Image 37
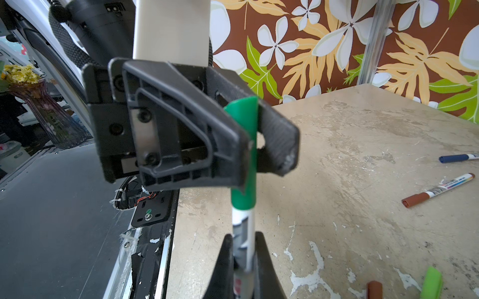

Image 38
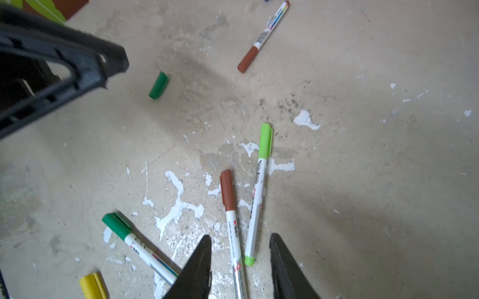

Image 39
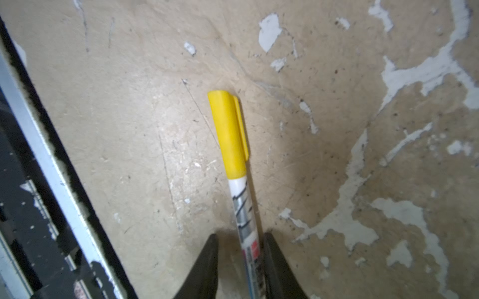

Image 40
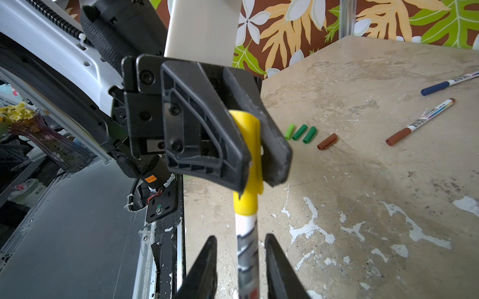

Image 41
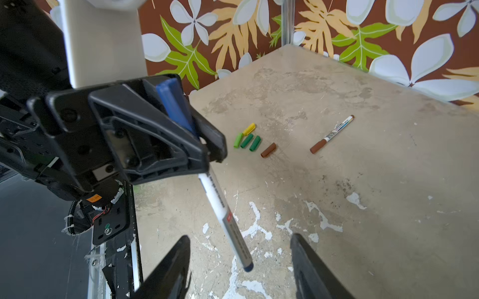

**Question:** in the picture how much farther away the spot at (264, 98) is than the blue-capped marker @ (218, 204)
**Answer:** Roughly 41 centimetres farther from the camera.

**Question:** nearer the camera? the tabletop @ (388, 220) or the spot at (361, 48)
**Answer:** The tabletop @ (388, 220) is in front.

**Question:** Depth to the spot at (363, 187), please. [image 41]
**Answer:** 31 centimetres or so.

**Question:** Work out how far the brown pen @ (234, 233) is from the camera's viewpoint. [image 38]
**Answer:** It's 17 centimetres away.

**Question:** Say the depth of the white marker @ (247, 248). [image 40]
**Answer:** Roughly 9 centimetres from the viewpoint.

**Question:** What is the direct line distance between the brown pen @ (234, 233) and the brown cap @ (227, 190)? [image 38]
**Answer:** Best guess: 4 centimetres.

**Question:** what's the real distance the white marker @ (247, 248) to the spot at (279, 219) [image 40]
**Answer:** Straight line: 20 centimetres.

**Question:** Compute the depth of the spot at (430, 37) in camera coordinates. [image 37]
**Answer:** Estimated at 47 centimetres.

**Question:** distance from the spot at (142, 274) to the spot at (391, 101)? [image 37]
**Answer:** That's roughly 75 centimetres.

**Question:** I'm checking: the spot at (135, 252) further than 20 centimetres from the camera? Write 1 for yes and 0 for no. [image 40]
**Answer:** 1

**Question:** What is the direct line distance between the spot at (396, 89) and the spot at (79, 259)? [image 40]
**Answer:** Estimated: 77 centimetres.

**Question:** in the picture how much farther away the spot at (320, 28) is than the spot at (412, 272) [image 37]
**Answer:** Approximately 35 centimetres.

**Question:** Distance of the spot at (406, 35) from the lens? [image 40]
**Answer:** About 50 centimetres.

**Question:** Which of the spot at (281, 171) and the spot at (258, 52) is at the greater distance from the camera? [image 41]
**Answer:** The spot at (258, 52) is more distant.

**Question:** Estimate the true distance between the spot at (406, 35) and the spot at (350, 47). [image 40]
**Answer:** Somewhere around 14 centimetres.

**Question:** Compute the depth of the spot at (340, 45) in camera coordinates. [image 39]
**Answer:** It's roughly 9 centimetres from the lens.

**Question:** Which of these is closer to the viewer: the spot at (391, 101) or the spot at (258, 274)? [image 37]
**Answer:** It's the spot at (258, 274).

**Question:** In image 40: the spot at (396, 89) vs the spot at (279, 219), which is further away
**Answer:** Probably the spot at (396, 89).

